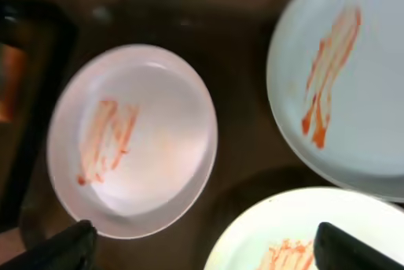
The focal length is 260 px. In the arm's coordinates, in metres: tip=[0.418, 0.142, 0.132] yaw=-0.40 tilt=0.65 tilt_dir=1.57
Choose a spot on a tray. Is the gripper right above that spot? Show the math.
Tray: pixel (245, 181)
Where the gripper would land: (248, 204)
Error right in the picture ≈ -0.002 m
Error up in the picture ≈ 0.021 m
Picture right, in the arm's axes = (cos(yaw), sin(yaw)) = (cos(-0.40), sin(-0.40)) = (0.921, -0.389)
Picture up, in the arm's axes = (-sin(yaw), cos(yaw)) = (0.389, 0.921)
Move = error right × picture right + error up × picture up = -0.002 × (0.921, -0.389) + 0.021 × (0.389, 0.921) = (0.006, 0.020) m
New position = tip + move = (0.418, 0.142) + (0.006, 0.020) = (0.424, 0.162) m
Length of the move = √(0.006² + 0.020²) = 0.021 m
Lined up (within 0.02 m)? 0.021 ≥ 0.02, so no
